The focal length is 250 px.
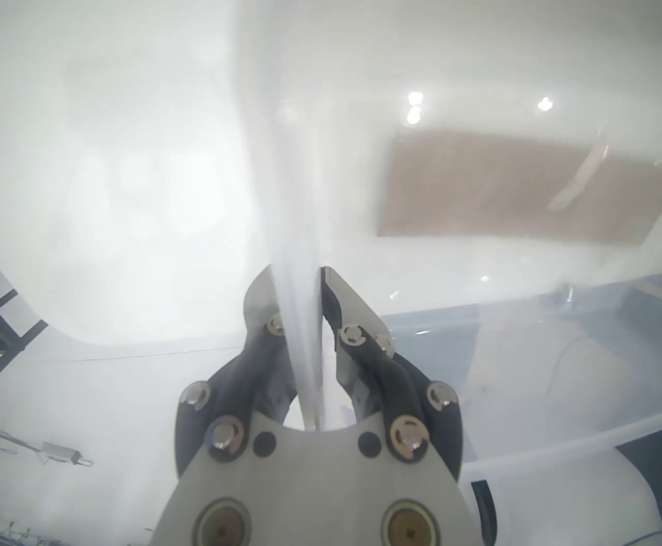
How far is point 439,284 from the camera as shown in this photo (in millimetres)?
177

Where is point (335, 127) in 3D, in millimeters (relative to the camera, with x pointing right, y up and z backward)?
(7, 74, -124)

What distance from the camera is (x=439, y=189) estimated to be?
0.143 metres

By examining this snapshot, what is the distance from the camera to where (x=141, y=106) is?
0.116 m

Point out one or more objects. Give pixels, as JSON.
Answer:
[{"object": "clear bin", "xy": [300, 207]}]

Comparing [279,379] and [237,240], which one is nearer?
[279,379]

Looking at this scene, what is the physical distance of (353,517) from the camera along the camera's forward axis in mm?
48

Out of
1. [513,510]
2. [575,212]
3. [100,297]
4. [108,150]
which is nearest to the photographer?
[108,150]

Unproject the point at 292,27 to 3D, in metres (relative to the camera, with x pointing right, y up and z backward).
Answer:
(-0.012, 0.108, -0.102)

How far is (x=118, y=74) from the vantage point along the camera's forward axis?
0.108 metres

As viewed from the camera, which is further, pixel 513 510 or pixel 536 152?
pixel 513 510

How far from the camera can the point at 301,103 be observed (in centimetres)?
11.8

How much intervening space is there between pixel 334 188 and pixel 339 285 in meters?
0.057

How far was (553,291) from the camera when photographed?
0.185 m

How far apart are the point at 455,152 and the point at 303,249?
10.1 cm

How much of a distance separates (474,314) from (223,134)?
0.692 ft

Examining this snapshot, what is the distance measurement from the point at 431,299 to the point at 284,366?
0.439 feet

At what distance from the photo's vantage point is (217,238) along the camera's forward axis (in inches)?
6.06
